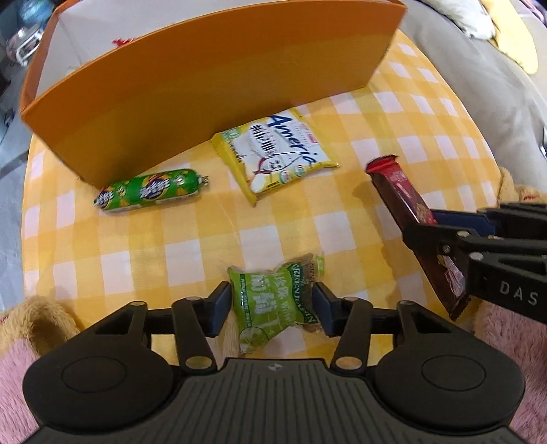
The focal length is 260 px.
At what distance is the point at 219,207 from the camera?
0.618ft

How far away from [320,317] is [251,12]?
16.9cm

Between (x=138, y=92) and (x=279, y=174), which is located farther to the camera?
(x=279, y=174)

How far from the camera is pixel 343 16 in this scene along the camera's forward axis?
0.426 feet

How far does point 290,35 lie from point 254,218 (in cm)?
13.4

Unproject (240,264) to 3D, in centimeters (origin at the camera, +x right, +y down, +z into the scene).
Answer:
(-2.4, 2.5, 17.9)

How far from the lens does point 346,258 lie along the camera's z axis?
0.19m

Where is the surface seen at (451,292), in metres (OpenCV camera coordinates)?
(0.118, 0.042, 0.137)

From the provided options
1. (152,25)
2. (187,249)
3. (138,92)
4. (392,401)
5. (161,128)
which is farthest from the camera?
(152,25)

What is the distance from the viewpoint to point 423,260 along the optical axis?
0.15 m

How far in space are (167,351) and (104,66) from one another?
182 millimetres

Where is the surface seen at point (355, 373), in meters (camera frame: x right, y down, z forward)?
(0.021, 0.038, 0.057)

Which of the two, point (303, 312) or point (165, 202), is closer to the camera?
point (303, 312)

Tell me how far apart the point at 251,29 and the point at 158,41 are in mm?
55

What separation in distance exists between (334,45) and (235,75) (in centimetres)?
8.4

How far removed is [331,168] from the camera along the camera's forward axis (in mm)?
207

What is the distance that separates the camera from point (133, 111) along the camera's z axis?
0.416 feet

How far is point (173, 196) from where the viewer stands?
0.568 ft

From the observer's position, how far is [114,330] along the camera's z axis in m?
0.07

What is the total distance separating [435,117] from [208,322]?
1.037 ft

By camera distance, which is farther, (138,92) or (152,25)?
(152,25)

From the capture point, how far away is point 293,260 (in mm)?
184

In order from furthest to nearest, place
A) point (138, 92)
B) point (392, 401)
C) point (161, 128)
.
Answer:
point (161, 128)
point (138, 92)
point (392, 401)
